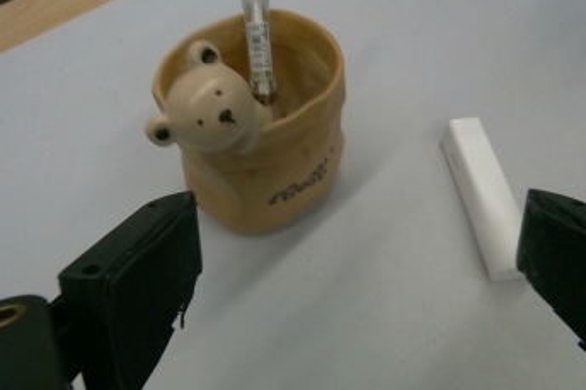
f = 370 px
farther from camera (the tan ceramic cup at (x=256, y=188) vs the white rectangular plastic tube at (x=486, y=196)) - The white rectangular plastic tube
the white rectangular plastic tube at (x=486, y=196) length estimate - 8.9 centimetres
